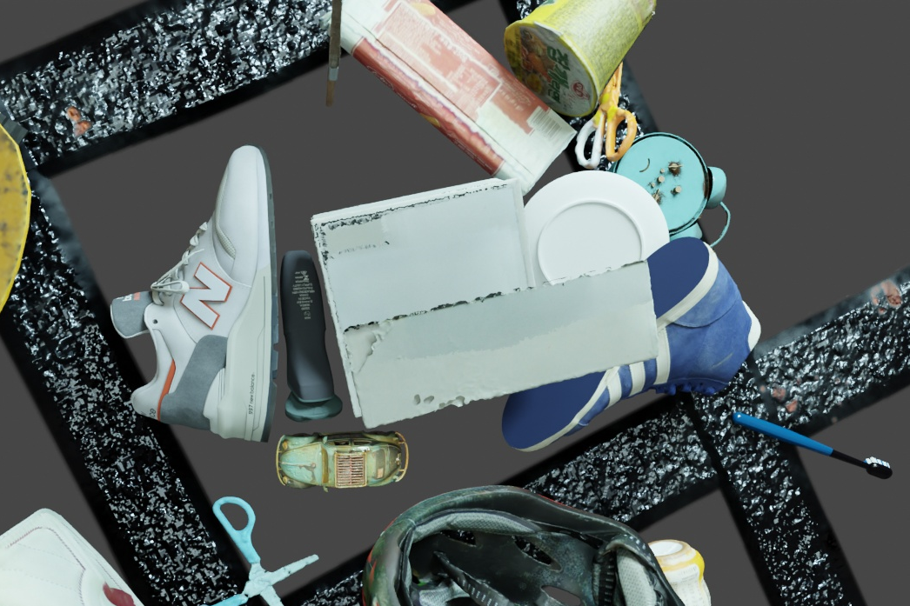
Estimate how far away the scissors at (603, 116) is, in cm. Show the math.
Opposite edges: (622, 71), (575, 153)
Physical size across the line of sight ≈ 8.5 cm
Size in pixels = √((622 − 575)² + (153 − 71)²) = 95 px
Focal length ≈ 800 px
Depth = focal length × physical size / size in pixels = 800 × 8.5 / 95 = 71.6 cm
